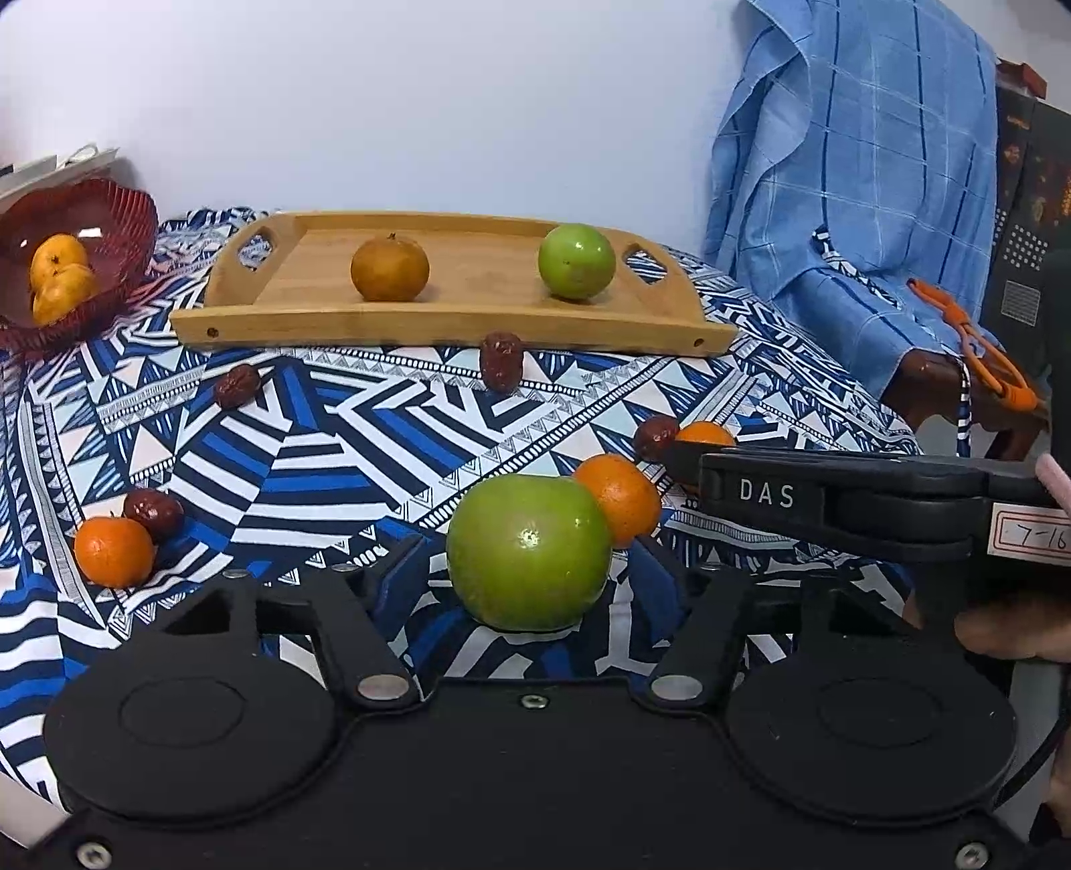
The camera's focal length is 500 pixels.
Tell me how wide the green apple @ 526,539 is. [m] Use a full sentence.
From the image, the width of the green apple @ 526,539 is estimated at 0.049 m.
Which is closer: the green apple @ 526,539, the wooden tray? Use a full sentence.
Of the two, the green apple @ 526,539 and the wooden tray, the one nearest the camera is the green apple.
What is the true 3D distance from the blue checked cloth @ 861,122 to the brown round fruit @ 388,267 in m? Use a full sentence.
In the real scene, the blue checked cloth @ 861,122 and the brown round fruit @ 388,267 are separated by 0.783 m, point to point.
